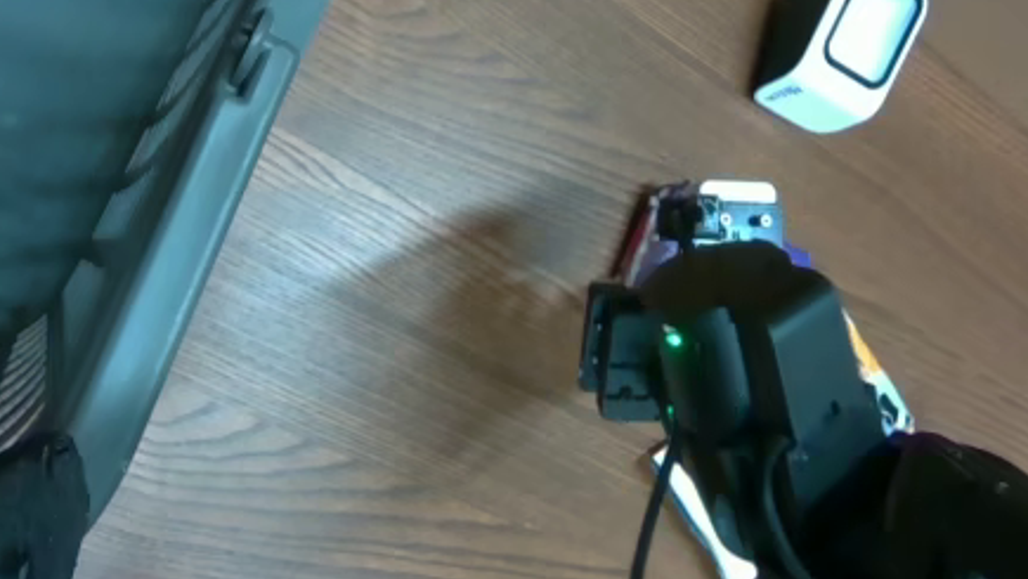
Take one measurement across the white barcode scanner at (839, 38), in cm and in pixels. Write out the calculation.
Physical size ~ 10.9 cm
Opposite edges: (774, 7), (899, 68)
Apparent size = sqrt((899 - 774)**2 + (68 - 7)**2) = 139 px
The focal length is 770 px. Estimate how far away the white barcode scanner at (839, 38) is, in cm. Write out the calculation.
Depth = focal length * physical size / apparent size = 770 * 10.9 / 139 = 60.4 cm
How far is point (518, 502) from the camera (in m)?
0.518
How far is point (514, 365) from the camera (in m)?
0.524
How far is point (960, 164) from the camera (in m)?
0.736
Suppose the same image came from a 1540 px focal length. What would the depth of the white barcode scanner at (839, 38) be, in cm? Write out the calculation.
Depth = focal length * physical size / apparent size = 1540 * 10.9 / 139 = 120.8 cm
